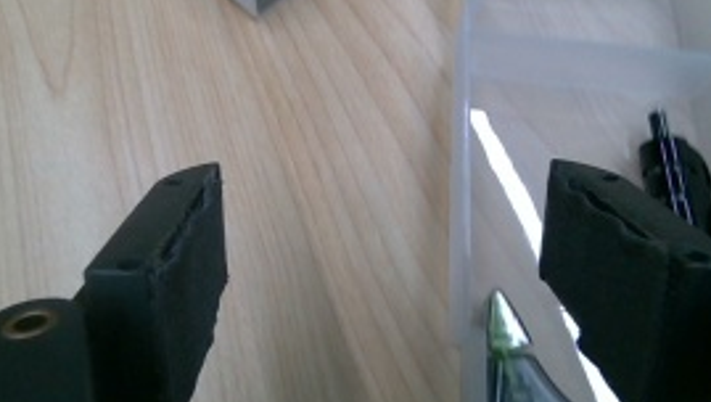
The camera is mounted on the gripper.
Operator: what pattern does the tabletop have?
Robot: light wood grain
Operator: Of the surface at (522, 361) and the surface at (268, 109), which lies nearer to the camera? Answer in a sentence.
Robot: In this photo, of the surface at (522, 361) and the surface at (268, 109), the one closer to the camera is the surface at (522, 361).
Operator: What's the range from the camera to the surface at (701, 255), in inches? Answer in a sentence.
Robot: The surface at (701, 255) lies at roughly 2.7 inches from the camera.
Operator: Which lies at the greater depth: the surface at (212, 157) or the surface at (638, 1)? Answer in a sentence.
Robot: Depth comparison of the surface at (212, 157) and the surface at (638, 1): the farther is the surface at (638, 1).
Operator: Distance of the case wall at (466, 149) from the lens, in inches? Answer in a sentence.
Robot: In camera coordinates, the case wall at (466, 149) has a depth of 6.0 inches.
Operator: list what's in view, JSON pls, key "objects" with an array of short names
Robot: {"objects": ["table surface", "two gripper fingers", "translucent plastic bin", "shiny green and silver pointed item", "dark item with a thin rod", "grey object at top edge"]}
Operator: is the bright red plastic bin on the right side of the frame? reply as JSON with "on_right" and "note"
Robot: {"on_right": true, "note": "the bin is on the right, but it's clear/translucent plastic, not bright red"}
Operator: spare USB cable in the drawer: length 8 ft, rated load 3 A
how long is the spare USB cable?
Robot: The spare USB cable is 8 ft long.
